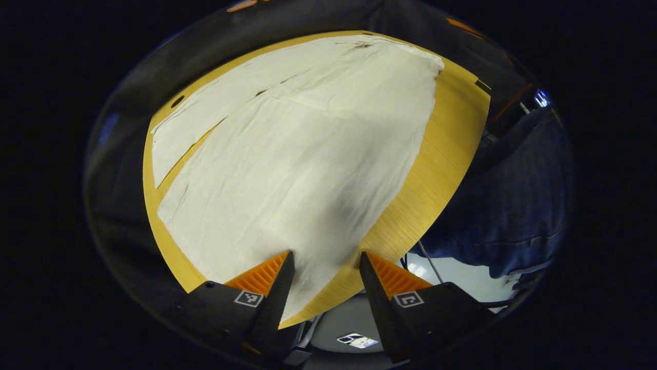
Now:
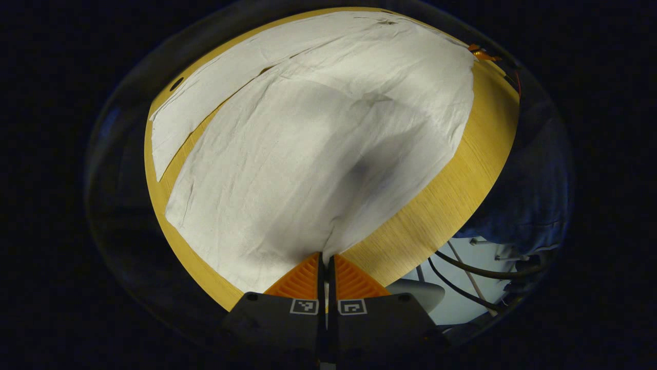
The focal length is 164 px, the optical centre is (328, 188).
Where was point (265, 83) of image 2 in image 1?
[258, 103]
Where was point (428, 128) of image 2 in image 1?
[391, 132]
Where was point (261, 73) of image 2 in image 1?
[256, 95]
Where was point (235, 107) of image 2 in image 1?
[233, 122]
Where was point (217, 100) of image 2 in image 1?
[217, 117]
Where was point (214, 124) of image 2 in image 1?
[214, 136]
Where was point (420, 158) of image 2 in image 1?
[386, 156]
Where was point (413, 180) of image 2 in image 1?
[382, 175]
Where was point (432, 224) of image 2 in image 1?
[408, 213]
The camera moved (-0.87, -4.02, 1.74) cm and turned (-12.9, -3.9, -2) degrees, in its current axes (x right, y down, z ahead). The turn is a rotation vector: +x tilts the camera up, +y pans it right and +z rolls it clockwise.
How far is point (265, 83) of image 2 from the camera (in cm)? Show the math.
In image 1: (258, 103)
Lens distortion: too large to triangulate
Depth ≈ 14.3 cm
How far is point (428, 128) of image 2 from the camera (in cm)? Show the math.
In image 1: (391, 132)
Lens distortion: too large to triangulate
Depth ≈ 12.6 cm
